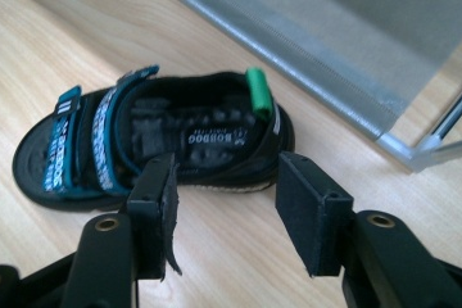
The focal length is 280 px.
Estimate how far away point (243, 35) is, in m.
0.229
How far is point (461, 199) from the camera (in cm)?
19.4
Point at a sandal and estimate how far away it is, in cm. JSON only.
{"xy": [209, 118], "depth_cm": 19.0}
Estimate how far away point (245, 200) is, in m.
0.205
